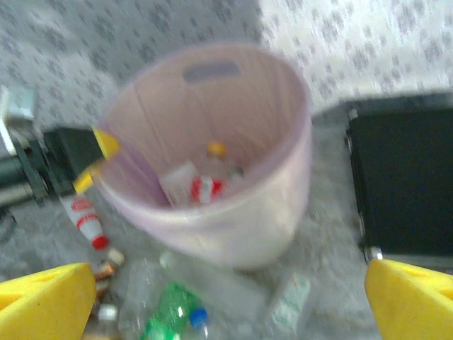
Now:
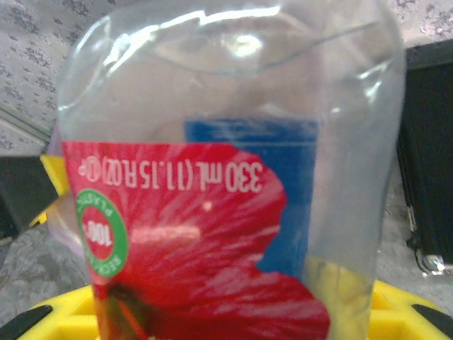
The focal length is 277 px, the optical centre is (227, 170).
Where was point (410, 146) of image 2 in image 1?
[361, 169]
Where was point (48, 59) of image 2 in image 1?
[65, 73]
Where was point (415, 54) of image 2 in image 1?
[367, 102]
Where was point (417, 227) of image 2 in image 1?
[365, 229]
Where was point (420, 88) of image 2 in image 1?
[370, 127]
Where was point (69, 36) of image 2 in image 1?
[91, 55]
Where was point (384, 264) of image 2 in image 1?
[340, 262]
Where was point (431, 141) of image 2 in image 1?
[376, 165]
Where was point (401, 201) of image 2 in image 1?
[354, 212]
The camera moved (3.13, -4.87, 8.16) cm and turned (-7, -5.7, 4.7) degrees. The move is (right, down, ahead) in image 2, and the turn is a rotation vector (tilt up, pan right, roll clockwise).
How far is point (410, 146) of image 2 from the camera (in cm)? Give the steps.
Same point in image 1: (361, 169)
Lens distortion: small
Without the rotation = (361, 169) rotated by (7, 5.7, -4.7) degrees = (397, 121)
Disparity in y = 121 − 146 = -25 px
Pixels from centre = 121 − 170 = -49 px
Depth = (focal length × move down − pixels from centre × move ahead) / disparity = (277 × (-4.87) − (-49) × 8.16) / (-25) = (-1348.99 − (-399.84)) / (-25) = -949.15 / (-25) = 38.0 cm
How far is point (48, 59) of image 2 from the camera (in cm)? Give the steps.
Same point in image 1: (65, 73)
Lens distortion: small
Without the rotation = (65, 73) rotated by (7, 5.7, -4.7) degrees = (85, 52)
Disparity in x = 85 − 48 = 37 px
Pixels from centre = 85 − 227 = -142 px
Depth = (focal length × move right − pixels from centre × move ahead) / disparity = (277 × 3.13 − (-142) × 8.16) / 37 = (867.01 − (-1158.72)) / 37 = 2025.73 / 37 = 54.7 cm
